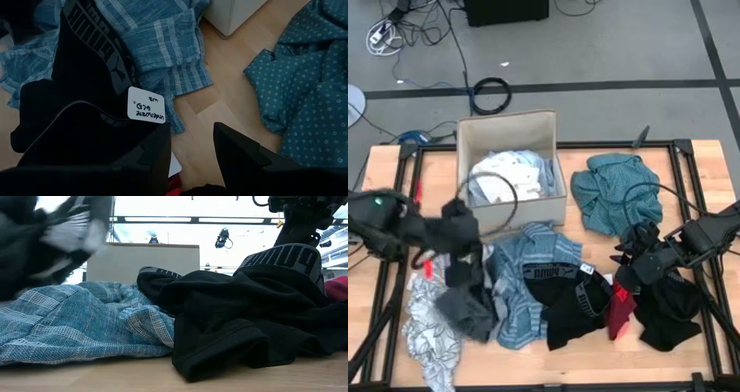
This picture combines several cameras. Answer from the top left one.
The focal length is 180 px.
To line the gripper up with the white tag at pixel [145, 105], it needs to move 0.044m to the left.
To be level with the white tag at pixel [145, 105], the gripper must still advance 0.082m.
